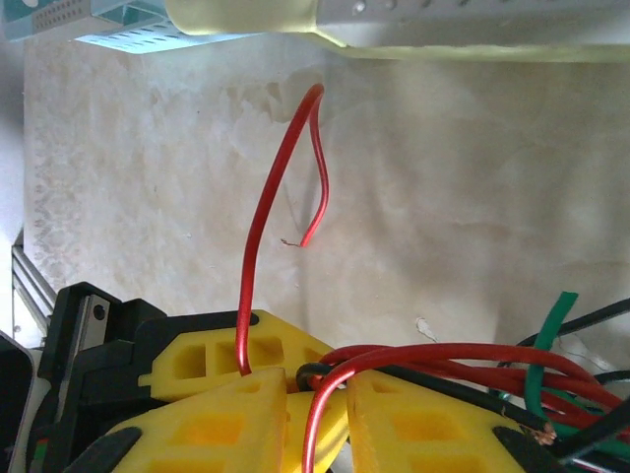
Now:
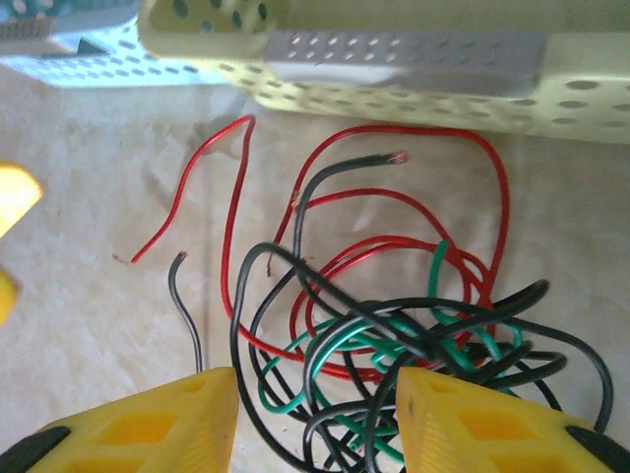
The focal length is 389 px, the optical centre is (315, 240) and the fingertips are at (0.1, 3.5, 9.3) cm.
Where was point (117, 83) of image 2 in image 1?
[186, 43]
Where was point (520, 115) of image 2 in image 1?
out of view
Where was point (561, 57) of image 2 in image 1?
out of view
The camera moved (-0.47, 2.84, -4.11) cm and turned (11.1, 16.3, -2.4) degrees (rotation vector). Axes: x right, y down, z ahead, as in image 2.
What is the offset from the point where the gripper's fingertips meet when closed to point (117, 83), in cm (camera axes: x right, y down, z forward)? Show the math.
Match in image 1: (186, 43)
Lens distortion: small
Corrected for the turn = (186, 43) rotated by (-11.1, -16.3, 2.4) degrees = (72, 103)
Parallax in x = 72 - 117 = -45 px
Pixels from centre = 72 - 315 = -243 px
Depth = (focal length * move right - pixels from centre * move ahead) / parallax = (389 * (-0.47) - (-243) * (-4.11)) / (-45) = (-182.83 - 998.73) / (-45) = -1181.56 / (-45) = 26.3 cm
Right of the camera: about -13.6 cm
Down from the camera: about -10.7 cm
Offset = (right, down, depth) - fingertips = (-13.6, -10.7, 26.3) - (0.1, 3.5, 9.3) = (-13.7, -14.2, 17.0) cm
Is that point where the fingertips would close? no
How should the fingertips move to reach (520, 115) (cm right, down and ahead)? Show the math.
Match in image 1: out of view, so can't triangulate
Depth: about 14.4 cm
Right of the camera = (x - centre x) * depth / focal length = (520 - 315) * 14.4 / 389 = 7.6 cm
Down from the camera = (y - centre y) * depth / focal length = (115 - 240) * 14.4 / 389 = -4.6 cm
Offset = (right, down, depth) - fingertips = (7.6, -4.6, 14.4) - (0.1, 3.5, 9.3) = (7.5, -8.1, 5.1) cm
Is that point where the fingertips would close? no
